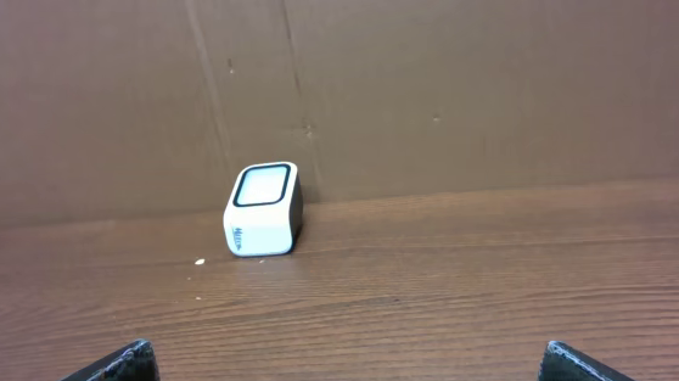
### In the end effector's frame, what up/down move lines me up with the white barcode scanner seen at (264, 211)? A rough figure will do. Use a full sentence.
The up/down offset of the white barcode scanner seen at (264, 211) from the tool axis, in the tool frame, is 0.13 m down.

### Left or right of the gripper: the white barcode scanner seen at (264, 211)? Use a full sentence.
In this image, the white barcode scanner seen at (264, 211) sits on the gripper's left.

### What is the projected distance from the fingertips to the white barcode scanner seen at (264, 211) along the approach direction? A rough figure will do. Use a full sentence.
Only counting the approach direction, the white barcode scanner seen at (264, 211) is forward of the fingertip plane by 0.39 m.

